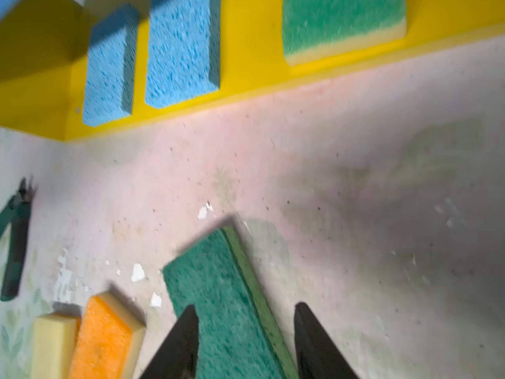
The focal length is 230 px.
Suppose the robot wants the orange sponge at (110, 338) dead centre in its view. Should it rotate the camera left or right?
Answer:
left
Dragging the green sponge at (342, 5) to the left in the image: toward the centre or away from the centre?
Answer:
toward the centre
Suppose the pale yellow sponge at (55, 328) and a cup placed at the exact middle of the image trade positions. Which way does the pale yellow sponge at (55, 328) travel, right or left?
Answer:
right
Which way would a fan aimed from the green sponge at (342, 5) at the pale yellow sponge at (55, 328) push the air, left or right as seen by the camera?
Answer:
left
Would a small move of the gripper to the camera's left take it farther from the orange sponge at (110, 338)?
Answer:
no
Ranking the objects by how close they appear to the image's bottom edge, closest first, does the orange sponge at (110, 338) rank above the green sponge at (342, 5)?
Answer:
yes
